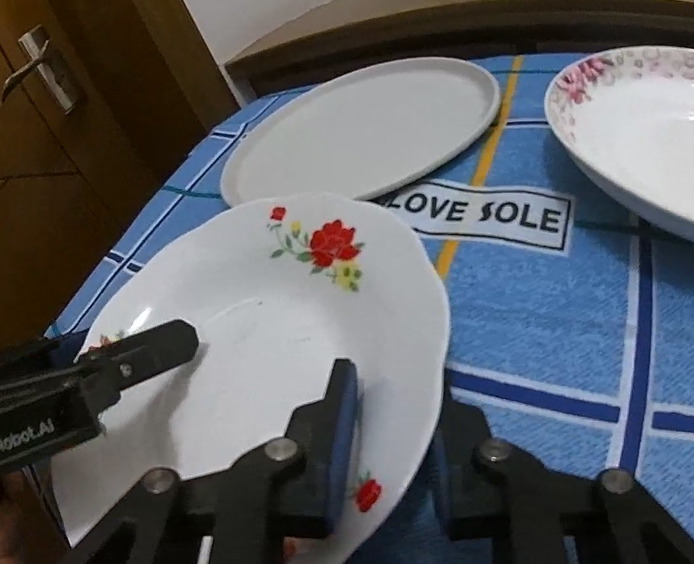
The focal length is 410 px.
Depth of the spot at pixel column 579, row 102 from the viewer? (in centimeters) 17.1
Camera-wise, the spot at pixel column 305, row 260 or the spot at pixel column 454, row 36, which is closer? spot at pixel column 305, row 260
Is the spot at pixel column 153, row 354 nearer to the camera than the spot at pixel column 446, row 125, or the other way round? spot at pixel column 153, row 354
